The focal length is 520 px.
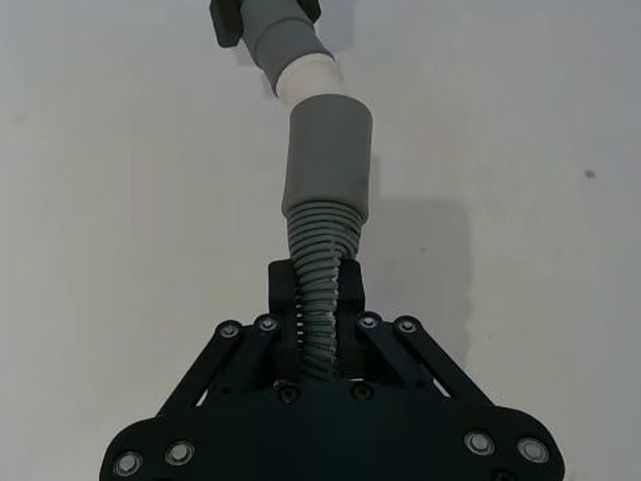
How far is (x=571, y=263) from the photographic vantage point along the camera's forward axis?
0.931 feet

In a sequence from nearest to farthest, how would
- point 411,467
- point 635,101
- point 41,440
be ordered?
point 411,467, point 41,440, point 635,101

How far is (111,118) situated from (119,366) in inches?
6.19

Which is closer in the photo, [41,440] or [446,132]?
[41,440]

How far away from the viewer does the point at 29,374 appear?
0.231 m

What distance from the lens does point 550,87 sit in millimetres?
334

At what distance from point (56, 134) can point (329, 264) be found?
8.85 inches

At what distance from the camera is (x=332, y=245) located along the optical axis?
168mm

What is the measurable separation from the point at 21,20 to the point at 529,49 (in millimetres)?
351

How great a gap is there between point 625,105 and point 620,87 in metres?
0.014

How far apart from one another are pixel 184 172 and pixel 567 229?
0.218 m

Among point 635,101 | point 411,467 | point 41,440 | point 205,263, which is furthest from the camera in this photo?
point 635,101

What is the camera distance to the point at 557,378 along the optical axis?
257 millimetres

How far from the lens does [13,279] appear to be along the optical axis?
0.252 metres

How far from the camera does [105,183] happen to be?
0.288 metres

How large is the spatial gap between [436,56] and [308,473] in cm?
30.2

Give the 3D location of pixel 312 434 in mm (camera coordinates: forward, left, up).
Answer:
(113, 2, -41)

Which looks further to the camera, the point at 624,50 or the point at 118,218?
the point at 624,50

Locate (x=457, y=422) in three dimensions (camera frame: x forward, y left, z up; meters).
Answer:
(0.116, -0.030, -0.039)

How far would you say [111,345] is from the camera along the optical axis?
0.785ft

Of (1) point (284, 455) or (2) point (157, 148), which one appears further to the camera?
(2) point (157, 148)

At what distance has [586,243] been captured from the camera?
28.9 cm

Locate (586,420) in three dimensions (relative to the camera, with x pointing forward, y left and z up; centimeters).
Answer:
(24.8, -12.2, -8.3)
